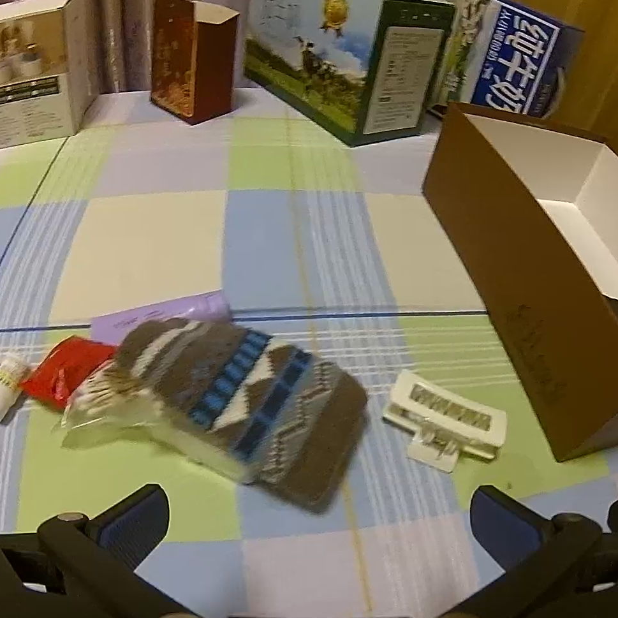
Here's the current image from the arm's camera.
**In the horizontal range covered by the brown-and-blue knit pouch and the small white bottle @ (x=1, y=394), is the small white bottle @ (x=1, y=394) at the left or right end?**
left

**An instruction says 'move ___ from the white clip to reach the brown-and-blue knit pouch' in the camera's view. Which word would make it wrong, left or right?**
right

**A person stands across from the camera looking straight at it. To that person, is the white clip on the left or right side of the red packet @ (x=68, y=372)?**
left

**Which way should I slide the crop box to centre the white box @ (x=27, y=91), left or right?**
left

